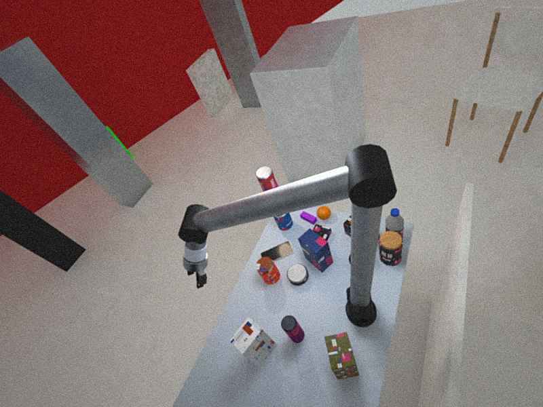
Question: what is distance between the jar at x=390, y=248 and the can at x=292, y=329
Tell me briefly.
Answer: About 43.4 cm.

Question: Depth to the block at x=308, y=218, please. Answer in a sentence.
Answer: I'd estimate 133.5 cm.

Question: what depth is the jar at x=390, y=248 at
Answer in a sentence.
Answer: I'd estimate 101.3 cm.

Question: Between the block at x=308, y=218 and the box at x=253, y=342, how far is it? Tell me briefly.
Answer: Straight line: 61.0 cm.

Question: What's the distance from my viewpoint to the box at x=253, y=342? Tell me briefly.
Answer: Estimated at 90.6 cm.

